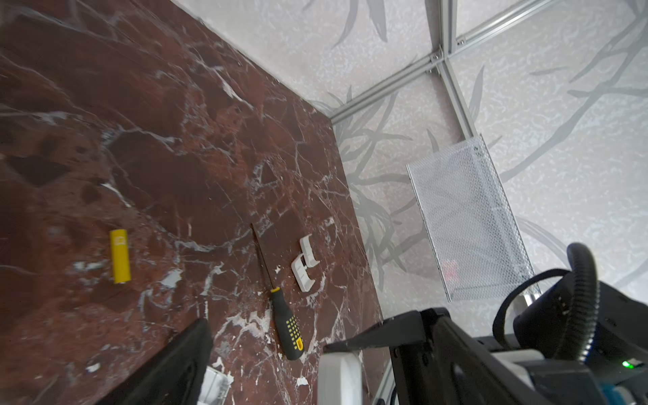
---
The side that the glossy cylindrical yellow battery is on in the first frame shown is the left.
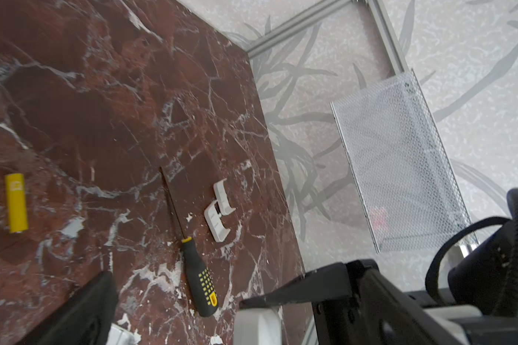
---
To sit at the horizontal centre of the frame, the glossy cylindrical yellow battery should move right.
